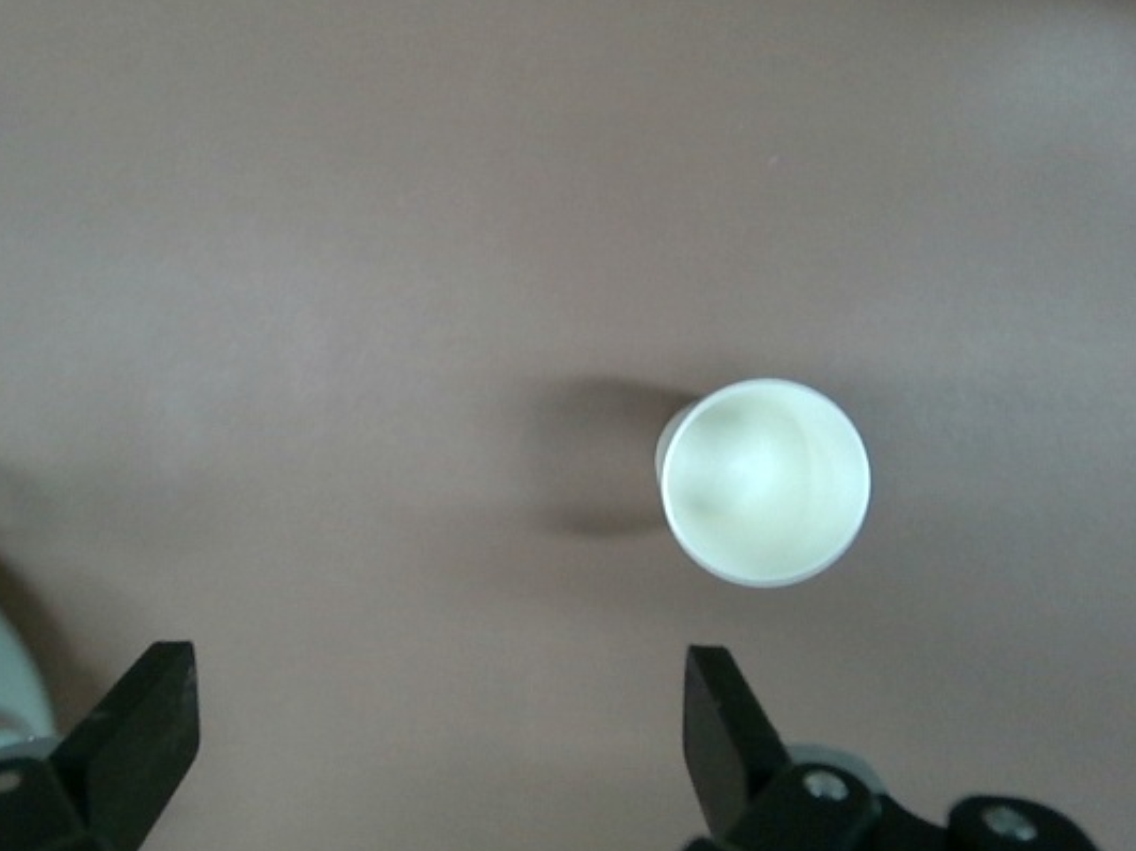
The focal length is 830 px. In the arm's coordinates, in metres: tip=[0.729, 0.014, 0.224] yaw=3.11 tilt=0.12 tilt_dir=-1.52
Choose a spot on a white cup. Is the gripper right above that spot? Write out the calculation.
White cup: at (764, 469)
Going straight down, the gripper lands at: (477, 523)
Offset right in the picture ≈ 0.132 m
Offset up in the picture ≈ 0.024 m
Picture right, in the arm's axes = (cos(yaw), sin(yaw)) = (cos(3.11), sin(3.11)) = (-1.000, 0.032)
Picture up, in the arm's axes = (-sin(yaw), cos(yaw)) = (-0.032, -1.000)
Move = offset right × picture right + offset up × picture up = 0.132 × (-1.000, 0.032) + 0.024 × (-0.032, -1.000) = (-0.133, -0.020) m
Target = tip + move = (0.729, 0.014) + (-0.133, -0.020) = (0.596, -0.006) m
Length of the move = √((-0.133)² + (-0.020)²) = 0.134 m
Lined up (within 0.02 m)? 0.134 ≥ 0.02, so no
